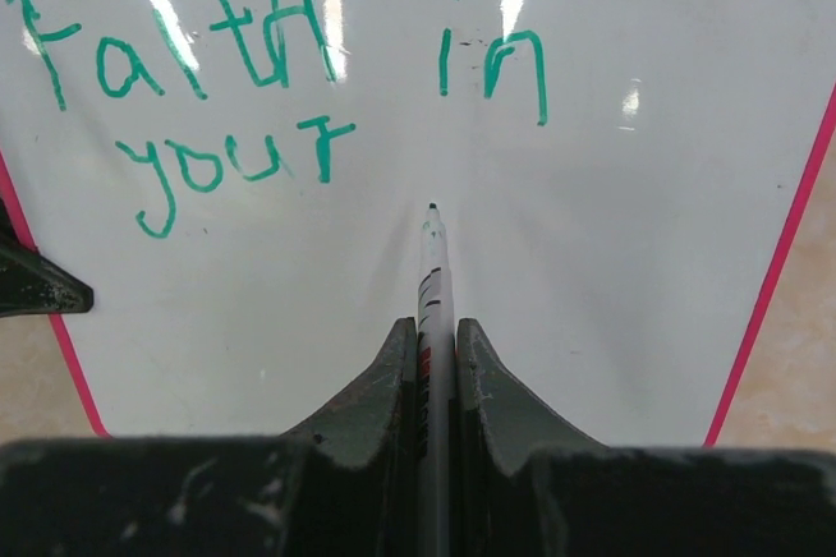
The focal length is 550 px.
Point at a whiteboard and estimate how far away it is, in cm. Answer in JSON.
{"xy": [639, 68], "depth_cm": 21.0}
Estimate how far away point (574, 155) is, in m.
0.23
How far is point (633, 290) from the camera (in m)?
0.26
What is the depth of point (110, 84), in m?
0.22
